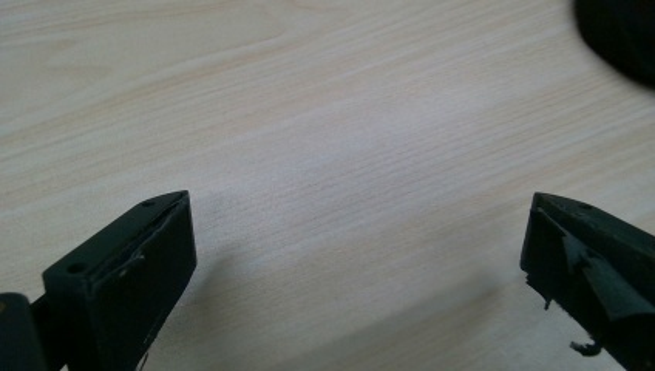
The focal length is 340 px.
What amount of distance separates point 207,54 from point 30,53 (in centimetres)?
7.5

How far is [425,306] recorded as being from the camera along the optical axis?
0.335 ft

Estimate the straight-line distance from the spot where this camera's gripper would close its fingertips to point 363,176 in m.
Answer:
0.012

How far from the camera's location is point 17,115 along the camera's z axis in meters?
0.128

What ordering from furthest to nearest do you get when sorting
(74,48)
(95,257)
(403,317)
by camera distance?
(74,48) → (403,317) → (95,257)

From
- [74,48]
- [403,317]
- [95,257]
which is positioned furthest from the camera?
[74,48]

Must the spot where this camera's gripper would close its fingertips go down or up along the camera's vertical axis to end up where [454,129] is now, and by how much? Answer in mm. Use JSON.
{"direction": "up", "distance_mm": 29}

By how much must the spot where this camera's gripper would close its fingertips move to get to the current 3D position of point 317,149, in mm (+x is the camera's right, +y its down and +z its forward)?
(-13, -21, 10)

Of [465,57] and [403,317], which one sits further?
[465,57]

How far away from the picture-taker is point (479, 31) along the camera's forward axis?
149 millimetres

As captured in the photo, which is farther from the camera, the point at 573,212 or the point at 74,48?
the point at 74,48

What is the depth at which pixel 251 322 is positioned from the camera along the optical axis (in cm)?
10.0

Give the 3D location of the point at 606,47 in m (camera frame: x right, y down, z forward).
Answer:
(0.123, -0.061, 0.147)

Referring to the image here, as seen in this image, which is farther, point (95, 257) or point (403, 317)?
point (403, 317)

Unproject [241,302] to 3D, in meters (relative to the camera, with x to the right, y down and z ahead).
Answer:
(-0.026, 0.036, 0.102)

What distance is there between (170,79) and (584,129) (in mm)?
164

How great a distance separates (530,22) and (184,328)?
0.187 m

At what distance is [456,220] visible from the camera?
0.113 metres

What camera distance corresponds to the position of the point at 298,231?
11.2cm

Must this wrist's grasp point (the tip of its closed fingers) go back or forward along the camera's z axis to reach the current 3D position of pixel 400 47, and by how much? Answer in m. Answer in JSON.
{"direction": "forward", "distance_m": 0.031}

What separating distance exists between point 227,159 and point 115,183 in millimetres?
40

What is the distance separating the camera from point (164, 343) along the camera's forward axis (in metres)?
0.097

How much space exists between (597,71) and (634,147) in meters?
0.037

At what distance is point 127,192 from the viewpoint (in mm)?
116

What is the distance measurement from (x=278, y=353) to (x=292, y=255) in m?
0.029

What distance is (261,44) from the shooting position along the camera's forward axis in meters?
0.143

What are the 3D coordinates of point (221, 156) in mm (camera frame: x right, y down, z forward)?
(-38, -10, 122)
